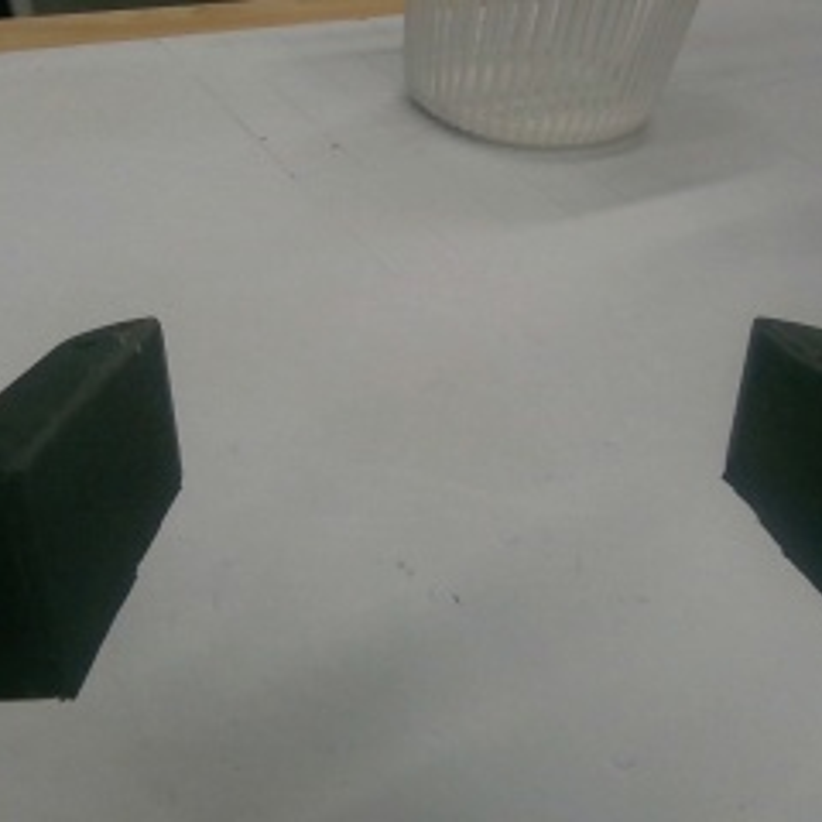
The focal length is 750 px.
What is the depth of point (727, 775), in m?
0.15
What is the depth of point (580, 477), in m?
0.20
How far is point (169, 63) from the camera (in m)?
0.35
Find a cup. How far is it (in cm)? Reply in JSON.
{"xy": [549, 66], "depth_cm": 30.4}
